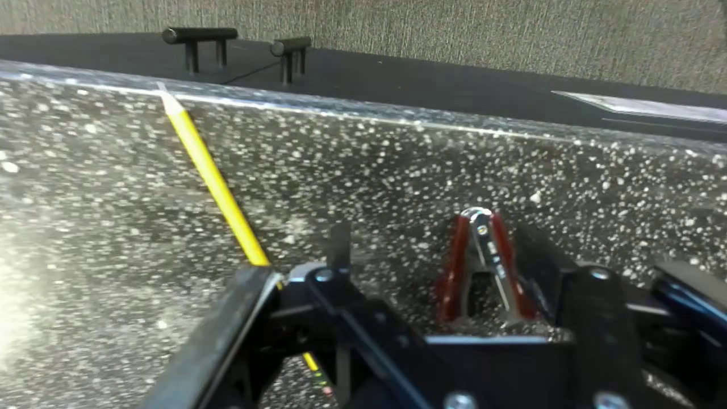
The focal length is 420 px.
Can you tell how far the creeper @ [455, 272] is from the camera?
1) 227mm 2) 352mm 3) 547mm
1
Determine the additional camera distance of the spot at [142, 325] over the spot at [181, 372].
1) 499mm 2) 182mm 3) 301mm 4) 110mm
2
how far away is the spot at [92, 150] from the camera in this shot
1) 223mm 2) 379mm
1
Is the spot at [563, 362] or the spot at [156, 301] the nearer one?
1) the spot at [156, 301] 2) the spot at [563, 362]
2
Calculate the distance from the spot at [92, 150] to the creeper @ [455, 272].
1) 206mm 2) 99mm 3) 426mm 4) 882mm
1
